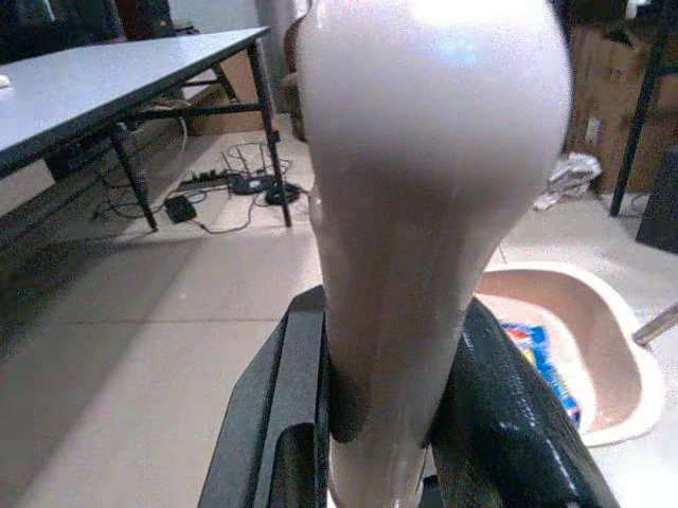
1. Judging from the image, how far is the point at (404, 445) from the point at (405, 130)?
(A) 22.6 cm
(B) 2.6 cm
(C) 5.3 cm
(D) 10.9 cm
C
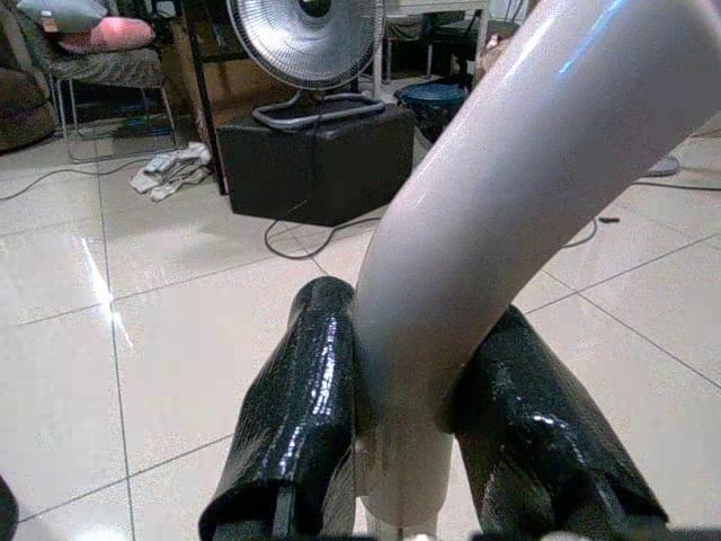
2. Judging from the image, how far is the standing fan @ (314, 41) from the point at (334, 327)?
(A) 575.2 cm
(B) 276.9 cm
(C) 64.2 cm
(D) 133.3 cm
D
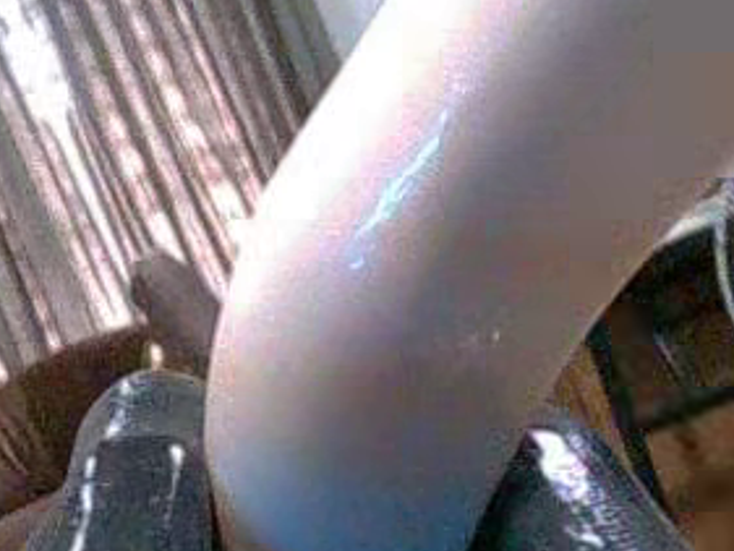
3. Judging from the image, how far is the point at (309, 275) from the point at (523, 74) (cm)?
1.7 cm
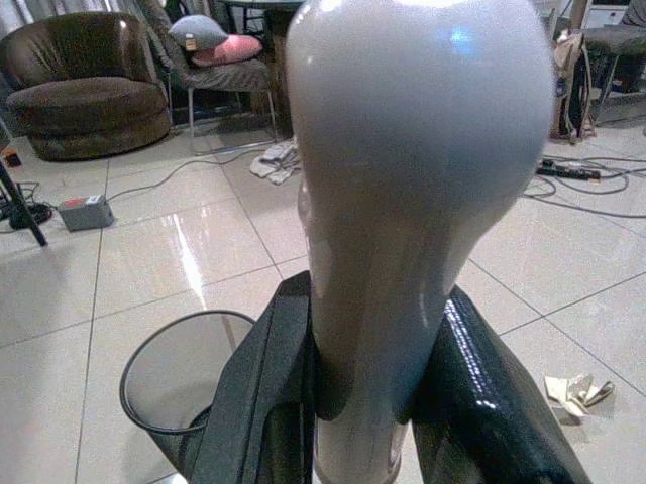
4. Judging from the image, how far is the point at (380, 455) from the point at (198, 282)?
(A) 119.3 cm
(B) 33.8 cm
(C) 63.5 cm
A
